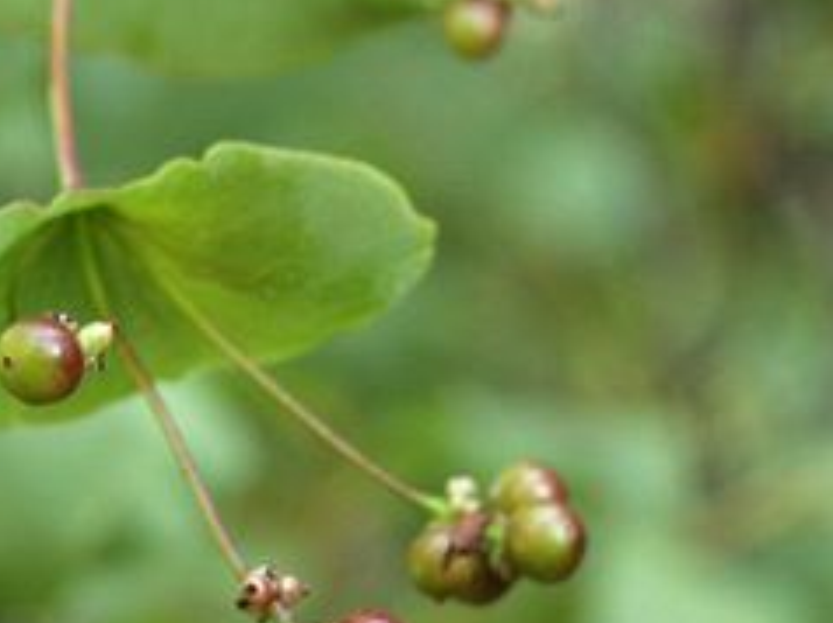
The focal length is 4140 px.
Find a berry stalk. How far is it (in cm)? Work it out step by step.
Location: (302, 411)
Edges: (162, 285), (435, 516)
Size in pixels = √((435 − 162)² + (516 − 285)²) = 358 px
Physical size ≈ 2.8 cm
Depth = focal length × physical size / size in pixels = 4140 × 2.8 / 358 = 32.4 cm
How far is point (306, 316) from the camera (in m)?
0.332
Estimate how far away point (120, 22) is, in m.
0.376
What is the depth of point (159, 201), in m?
0.320
